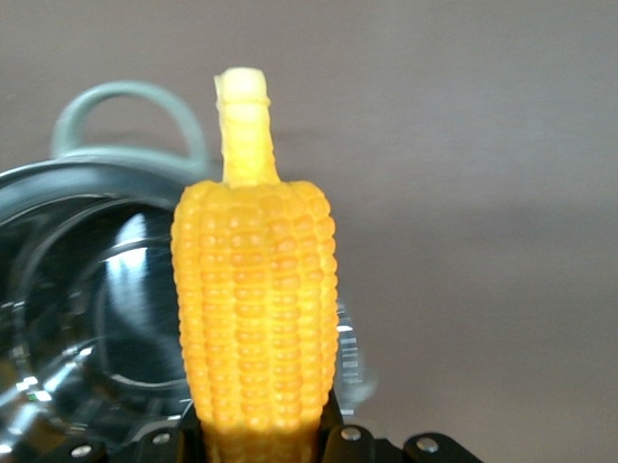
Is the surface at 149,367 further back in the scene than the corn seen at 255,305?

Yes

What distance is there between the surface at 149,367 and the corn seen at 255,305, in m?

0.270 m

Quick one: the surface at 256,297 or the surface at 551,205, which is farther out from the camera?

The surface at 551,205

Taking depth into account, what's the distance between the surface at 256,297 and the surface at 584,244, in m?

0.334 m

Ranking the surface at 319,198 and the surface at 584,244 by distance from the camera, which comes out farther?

The surface at 584,244

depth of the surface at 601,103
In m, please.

0.333 m

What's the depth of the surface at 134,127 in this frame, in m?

0.324 m

